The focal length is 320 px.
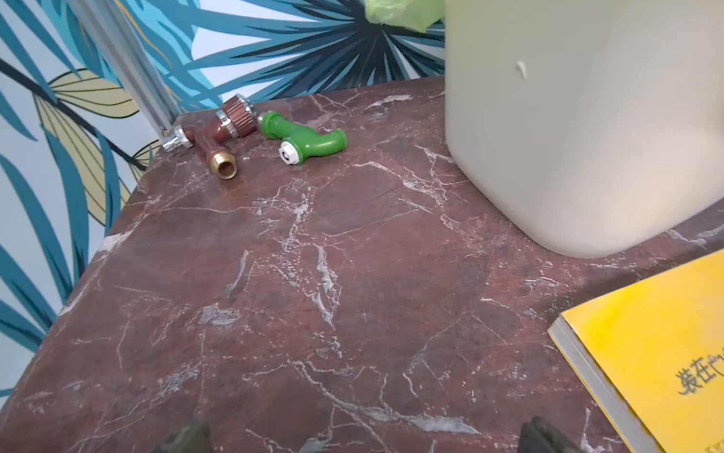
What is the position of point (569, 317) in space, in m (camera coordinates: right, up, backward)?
(0.121, -0.050, -0.186)

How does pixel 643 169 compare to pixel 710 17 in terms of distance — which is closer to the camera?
pixel 710 17

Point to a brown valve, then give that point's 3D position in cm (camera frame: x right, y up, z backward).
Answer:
[218,139], at (-16.0, 9.0, -36.7)

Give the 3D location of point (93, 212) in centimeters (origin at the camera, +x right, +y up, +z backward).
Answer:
(-30.7, 1.4, -37.3)

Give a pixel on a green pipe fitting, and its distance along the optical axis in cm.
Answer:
(302, 140), 32.9 cm

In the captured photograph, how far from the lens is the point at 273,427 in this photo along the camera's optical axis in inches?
7.29

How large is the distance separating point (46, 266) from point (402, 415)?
0.363m

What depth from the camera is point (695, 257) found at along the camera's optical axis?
21.6 cm

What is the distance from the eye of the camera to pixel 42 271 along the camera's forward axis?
1.017 feet

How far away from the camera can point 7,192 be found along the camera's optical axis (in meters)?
0.291

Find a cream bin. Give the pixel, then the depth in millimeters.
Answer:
(603, 109), 155 millimeters

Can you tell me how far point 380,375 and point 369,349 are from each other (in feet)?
0.056

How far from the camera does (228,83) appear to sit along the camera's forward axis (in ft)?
1.515

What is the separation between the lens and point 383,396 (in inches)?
7.37

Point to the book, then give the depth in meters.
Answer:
(703, 385), 0.155 meters

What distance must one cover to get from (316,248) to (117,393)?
164mm

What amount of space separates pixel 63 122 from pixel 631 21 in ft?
1.566

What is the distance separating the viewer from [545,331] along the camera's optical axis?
0.198m

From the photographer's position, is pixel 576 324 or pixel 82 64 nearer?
pixel 576 324

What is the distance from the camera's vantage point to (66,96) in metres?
0.358

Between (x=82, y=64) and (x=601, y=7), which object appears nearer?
(x=601, y=7)
